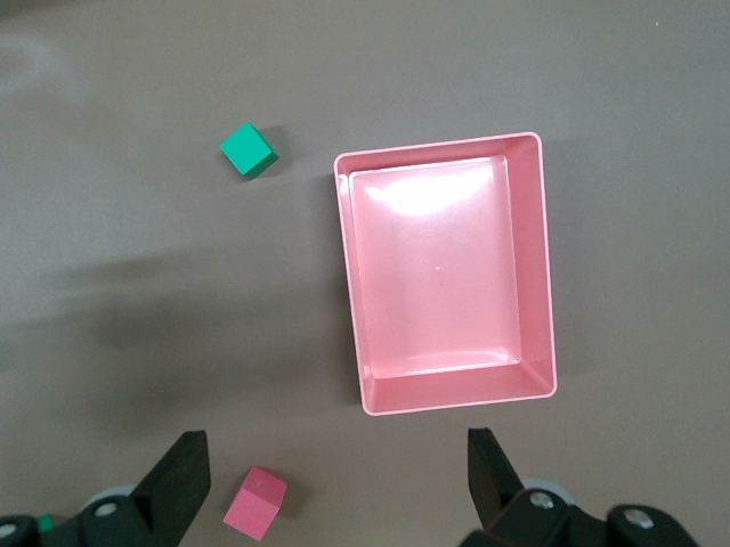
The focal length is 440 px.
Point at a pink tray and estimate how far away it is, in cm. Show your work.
Position in the image: (451, 399)
Opposite edges: (436, 144), (465, 406)
Span in the image = sqrt((465 - 436)^2 + (406 - 144)^2) = 264 px
Real span ≈ 32.4 cm
Distance = focal length * real span / span in the image = 440 * 32.4 / 264 = 54.0 cm
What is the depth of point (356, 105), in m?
0.599
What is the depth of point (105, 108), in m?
0.604
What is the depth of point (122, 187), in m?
0.618
